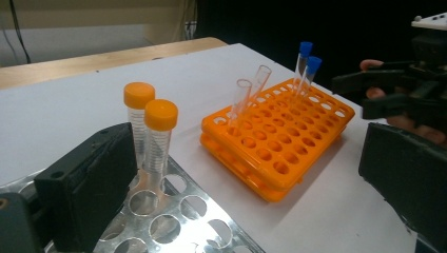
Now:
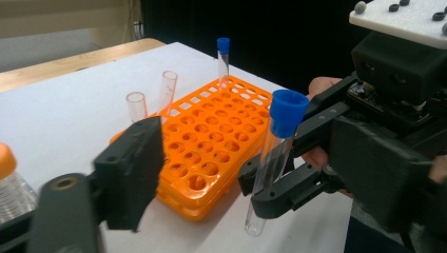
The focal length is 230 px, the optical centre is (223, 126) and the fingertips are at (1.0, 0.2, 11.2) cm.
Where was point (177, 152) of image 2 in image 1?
[261, 139]
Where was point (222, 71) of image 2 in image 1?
[296, 74]
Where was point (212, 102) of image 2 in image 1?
[285, 101]
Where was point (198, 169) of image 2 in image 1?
[281, 156]
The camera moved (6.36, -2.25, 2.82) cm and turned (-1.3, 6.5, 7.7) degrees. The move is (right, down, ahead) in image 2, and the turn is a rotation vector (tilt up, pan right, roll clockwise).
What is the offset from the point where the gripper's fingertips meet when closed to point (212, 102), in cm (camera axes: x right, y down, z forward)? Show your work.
Match in image 1: (285, 101)
Lens distortion: small
With the camera's turn undone = (285, 101) rotated by (1.3, -6.5, -7.7) degrees = (254, 90)
Disparity in x = 254 - 212 = 42 px
Pixels from centre = 254 - 223 = 31 px
Depth = (focal length × move right - pixels from centre × move ahead) / disparity = (230 × 6.36 - 31 × 2.82) / 42 = (1462.8 - 87.42) / 42 = 1375.38 / 42 = 32.7 cm
Right of the camera = (x - centre x) × depth / focal length = (212 - 223) × 32.7 / 230 = -1.6 cm
Down from the camera = (y - centre y) × depth / focal length = (102 - 126) × 32.7 / 230 = -3.4 cm
From the fingertips = (right, down, depth) - fingertips = (-1.6, -3.4, 32.7) - (1.0, 0.2, 11.2) = (-2.6, -3.6, 21.5) cm
Between the fingers? no
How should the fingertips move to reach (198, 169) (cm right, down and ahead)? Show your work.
Match in image 1: (281, 156)
Lens distortion: small
With the camera's turn undone = (281, 156) rotated by (1.3, -6.5, -7.7) degrees = (257, 144)
Disparity in x = 257 - 198 = 59 px
Pixels from centre = 257 - 223 = 34 px
Depth = (focal length × move right - pixels from centre × move ahead) / disparity = (230 × 6.36 - 34 × 2.82) / 59 = (1462.8 - 95.88) / 59 = 1366.92 / 59 = 23.2 cm
Right of the camera = (x - centre x) × depth / focal length = (198 - 223) × 23.2 / 230 = -2.5 cm
Down from the camera = (y - centre y) × depth / focal length = (169 - 126) × 23.2 / 230 = 4.3 cm
From the fingertips = (right, down, depth) - fingertips = (-2.5, 4.3, 23.2) - (1.0, 0.2, 11.2) = (-3.5, 4.1, 12.0) cm
Between the fingers? no
